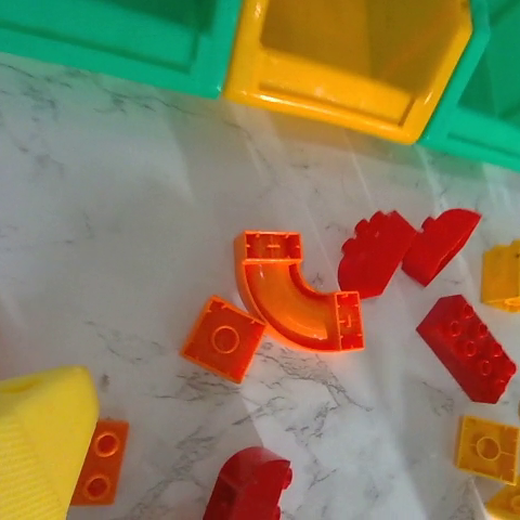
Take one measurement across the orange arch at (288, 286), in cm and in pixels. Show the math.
Actual size ~ 8.4 cm
Edges: (238, 236), (351, 349)
Size in pixels = sqrt((351 - 238)**2 + (349 - 236)**2) = 160 px
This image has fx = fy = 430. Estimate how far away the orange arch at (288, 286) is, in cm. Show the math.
Distance from the camera = focal length * actual size / size in pixels = 430 * 8.4 / 160 = 22.6 cm
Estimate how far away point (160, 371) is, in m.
0.198
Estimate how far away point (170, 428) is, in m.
0.195
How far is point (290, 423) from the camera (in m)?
0.220
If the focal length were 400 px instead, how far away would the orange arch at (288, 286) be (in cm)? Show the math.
Distance from the camera = focal length * actual size / size in pixels = 400 * 8.4 / 160 = 21.0 cm
